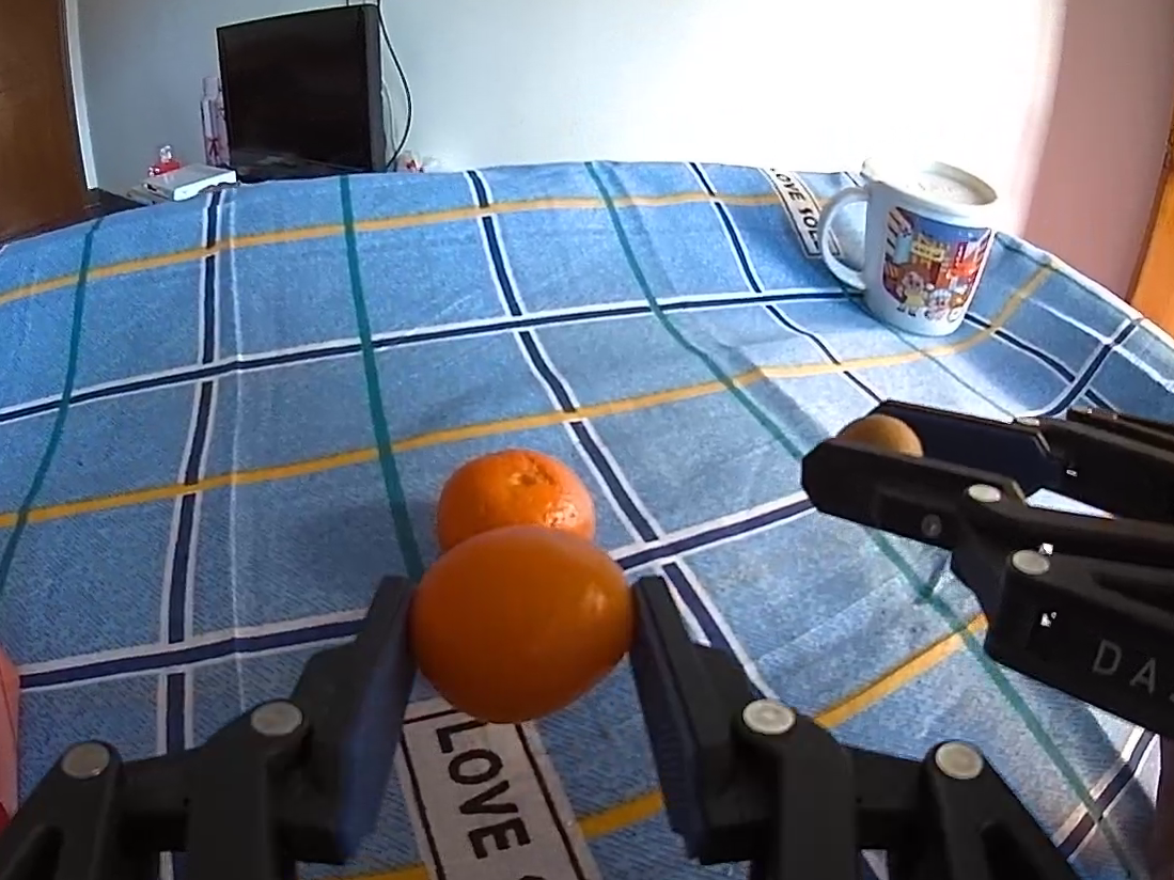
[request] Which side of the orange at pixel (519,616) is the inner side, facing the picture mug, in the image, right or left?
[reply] right
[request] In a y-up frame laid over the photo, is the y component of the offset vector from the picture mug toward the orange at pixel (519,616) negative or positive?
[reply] negative
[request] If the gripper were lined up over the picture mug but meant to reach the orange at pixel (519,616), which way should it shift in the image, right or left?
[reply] left
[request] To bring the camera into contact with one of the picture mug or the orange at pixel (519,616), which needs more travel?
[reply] the picture mug
